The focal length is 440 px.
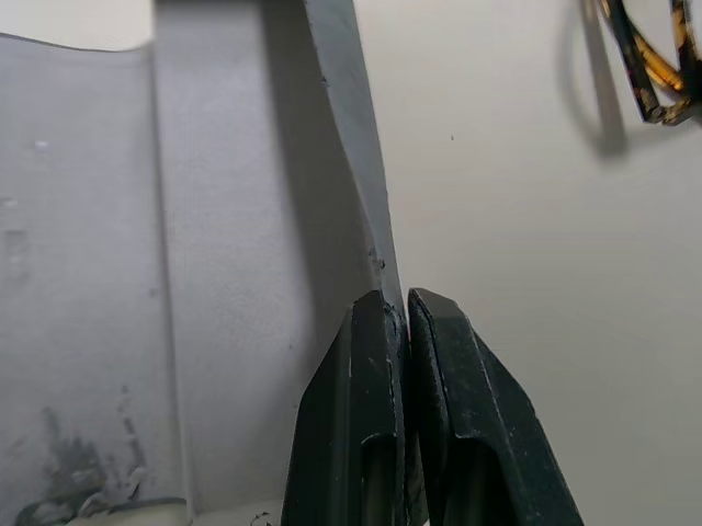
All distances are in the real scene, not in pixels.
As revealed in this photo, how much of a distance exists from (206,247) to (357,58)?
0.06 metres

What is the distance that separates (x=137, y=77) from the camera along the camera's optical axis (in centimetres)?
13.3

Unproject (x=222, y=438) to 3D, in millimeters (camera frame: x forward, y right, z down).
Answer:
(99, -30, 40)

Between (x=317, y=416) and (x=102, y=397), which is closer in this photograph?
(x=317, y=416)

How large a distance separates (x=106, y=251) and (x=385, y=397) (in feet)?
0.31

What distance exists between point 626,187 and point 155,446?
0.467ft

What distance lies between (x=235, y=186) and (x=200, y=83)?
36 millimetres

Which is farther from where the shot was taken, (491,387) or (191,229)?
(191,229)

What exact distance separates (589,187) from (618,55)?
4.1 centimetres

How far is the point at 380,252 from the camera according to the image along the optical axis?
93 mm

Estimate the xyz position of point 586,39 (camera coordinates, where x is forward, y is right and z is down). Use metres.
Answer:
(0.130, 0.071, -0.068)

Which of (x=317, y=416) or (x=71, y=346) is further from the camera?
(x=71, y=346)

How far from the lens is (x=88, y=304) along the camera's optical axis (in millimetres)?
114

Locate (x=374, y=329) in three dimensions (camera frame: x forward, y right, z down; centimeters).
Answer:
(7.4, 0.4, 1.1)

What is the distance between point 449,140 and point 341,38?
4.1 cm

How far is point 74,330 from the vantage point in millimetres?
113

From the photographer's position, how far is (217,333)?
10.6 cm

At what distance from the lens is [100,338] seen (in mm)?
111

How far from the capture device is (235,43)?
0.425 ft

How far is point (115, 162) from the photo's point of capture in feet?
0.41

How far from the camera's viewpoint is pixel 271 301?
0.348 feet
